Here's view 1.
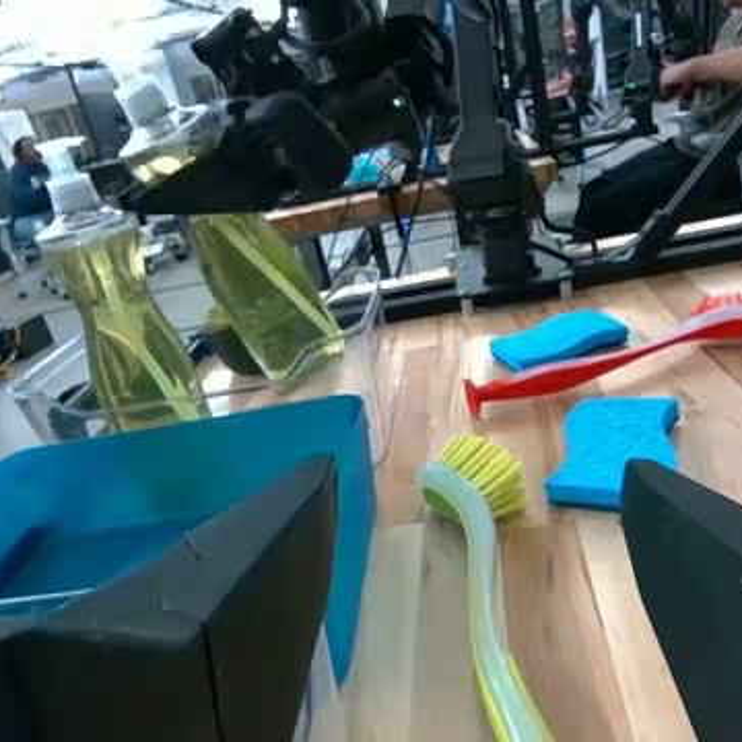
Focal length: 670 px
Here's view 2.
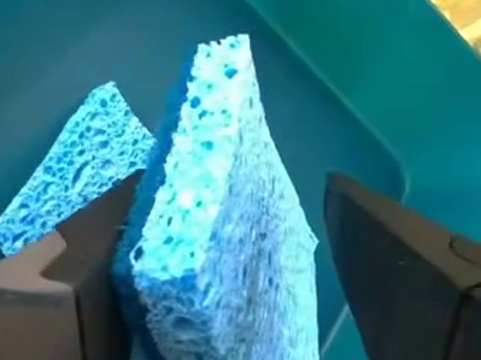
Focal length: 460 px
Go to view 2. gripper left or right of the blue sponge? Right.
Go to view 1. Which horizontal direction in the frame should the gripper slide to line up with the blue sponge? Right.
